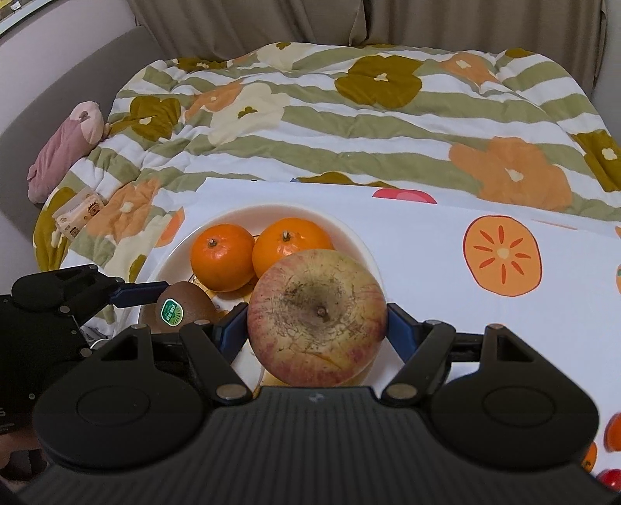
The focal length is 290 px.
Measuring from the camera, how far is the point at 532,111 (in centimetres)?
51.8

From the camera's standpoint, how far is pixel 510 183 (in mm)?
464

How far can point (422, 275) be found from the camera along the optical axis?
0.224m

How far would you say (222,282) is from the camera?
219 mm

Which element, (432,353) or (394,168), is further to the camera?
(394,168)

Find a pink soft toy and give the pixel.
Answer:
[65,147]

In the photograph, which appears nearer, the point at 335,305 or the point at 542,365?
the point at 542,365

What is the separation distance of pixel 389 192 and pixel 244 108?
657 mm

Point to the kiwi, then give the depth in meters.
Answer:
[182, 306], 0.192 meters

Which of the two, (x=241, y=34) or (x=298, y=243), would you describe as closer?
(x=298, y=243)

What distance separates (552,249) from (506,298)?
81 mm

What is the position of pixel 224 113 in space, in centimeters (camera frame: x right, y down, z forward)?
(-27.8, -38.4, 80.1)

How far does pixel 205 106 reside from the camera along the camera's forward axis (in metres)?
0.830

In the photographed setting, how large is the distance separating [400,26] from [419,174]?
2.657 ft

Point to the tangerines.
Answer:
(222, 257)

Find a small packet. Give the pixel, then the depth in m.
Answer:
(78, 216), 0.591 m

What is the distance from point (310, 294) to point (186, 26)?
1.540 m

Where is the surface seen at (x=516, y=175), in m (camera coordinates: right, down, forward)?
(0.408, -0.127, 0.472)

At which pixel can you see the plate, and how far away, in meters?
[354, 240], 0.216 meters

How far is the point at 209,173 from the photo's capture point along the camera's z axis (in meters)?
0.674

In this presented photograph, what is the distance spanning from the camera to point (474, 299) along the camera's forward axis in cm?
20.2

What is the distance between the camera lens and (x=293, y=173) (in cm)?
61.7

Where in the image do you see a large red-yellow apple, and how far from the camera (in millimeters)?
[316,317], 115 millimeters
